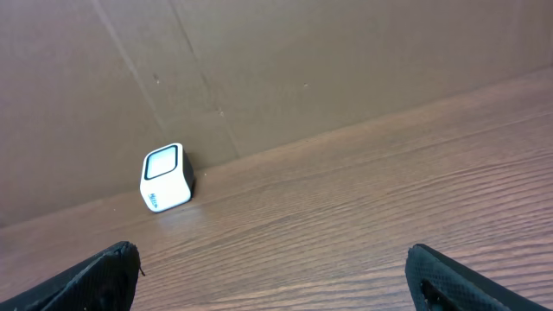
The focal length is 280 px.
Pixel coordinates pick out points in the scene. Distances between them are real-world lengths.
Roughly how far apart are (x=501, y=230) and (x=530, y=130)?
0.215 metres

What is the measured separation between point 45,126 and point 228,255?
1.954 ft

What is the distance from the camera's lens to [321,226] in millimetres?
372

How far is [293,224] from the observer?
15.58 inches

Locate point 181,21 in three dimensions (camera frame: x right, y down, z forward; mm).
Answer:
(-179, -259, 542)

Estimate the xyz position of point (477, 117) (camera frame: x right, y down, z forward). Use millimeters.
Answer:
(349, -63, 476)

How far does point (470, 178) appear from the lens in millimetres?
359

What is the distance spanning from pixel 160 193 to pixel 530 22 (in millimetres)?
756

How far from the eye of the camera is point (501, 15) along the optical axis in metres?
0.506

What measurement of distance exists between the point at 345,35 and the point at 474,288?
54.8cm

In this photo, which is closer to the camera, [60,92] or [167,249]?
[167,249]

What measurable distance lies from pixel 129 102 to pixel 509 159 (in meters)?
0.694

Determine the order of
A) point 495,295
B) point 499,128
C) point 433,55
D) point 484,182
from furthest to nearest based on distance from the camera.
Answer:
point 433,55
point 499,128
point 484,182
point 495,295

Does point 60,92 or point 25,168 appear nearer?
point 60,92

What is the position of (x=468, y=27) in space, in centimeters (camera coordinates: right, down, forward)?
(36.4, -23.8, 51.8)

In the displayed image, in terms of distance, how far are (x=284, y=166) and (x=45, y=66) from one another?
0.556 metres

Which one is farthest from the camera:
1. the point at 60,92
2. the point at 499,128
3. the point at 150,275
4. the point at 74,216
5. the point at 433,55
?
the point at 74,216

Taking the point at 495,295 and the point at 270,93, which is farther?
the point at 270,93

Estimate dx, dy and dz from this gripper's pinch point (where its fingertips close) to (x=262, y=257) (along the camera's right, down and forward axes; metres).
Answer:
(-0.015, 0.097, 0.265)

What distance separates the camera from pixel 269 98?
0.601 m

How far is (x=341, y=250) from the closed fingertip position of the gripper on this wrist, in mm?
258

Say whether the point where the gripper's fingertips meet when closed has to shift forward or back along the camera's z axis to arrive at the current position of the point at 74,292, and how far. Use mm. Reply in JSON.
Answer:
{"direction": "back", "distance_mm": 29}

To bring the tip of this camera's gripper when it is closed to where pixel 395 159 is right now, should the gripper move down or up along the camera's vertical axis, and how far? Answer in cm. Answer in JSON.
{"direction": "up", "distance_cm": 2.7}

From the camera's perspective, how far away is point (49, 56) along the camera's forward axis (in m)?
0.587

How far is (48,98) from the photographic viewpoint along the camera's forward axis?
0.631m

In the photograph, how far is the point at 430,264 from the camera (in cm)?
8.1

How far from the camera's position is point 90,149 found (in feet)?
2.245
